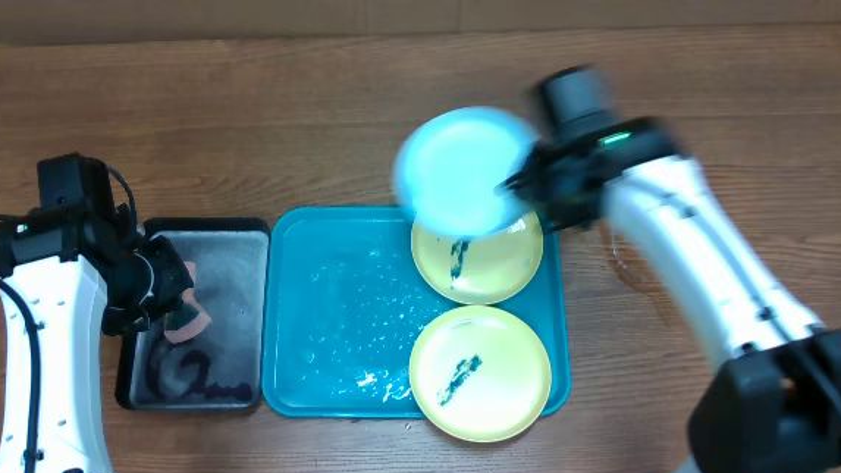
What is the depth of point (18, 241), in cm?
51.0
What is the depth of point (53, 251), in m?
0.501
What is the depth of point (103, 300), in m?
0.526
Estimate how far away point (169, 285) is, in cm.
68.7
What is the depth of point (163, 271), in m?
0.691
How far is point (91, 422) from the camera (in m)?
0.453
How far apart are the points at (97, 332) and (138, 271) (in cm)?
13.8
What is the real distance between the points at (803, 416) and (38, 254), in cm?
56.3
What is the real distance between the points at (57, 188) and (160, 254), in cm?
13.3
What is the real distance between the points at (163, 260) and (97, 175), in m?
0.113
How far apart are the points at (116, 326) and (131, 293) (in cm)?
6.7
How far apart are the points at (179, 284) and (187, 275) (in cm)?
1.2
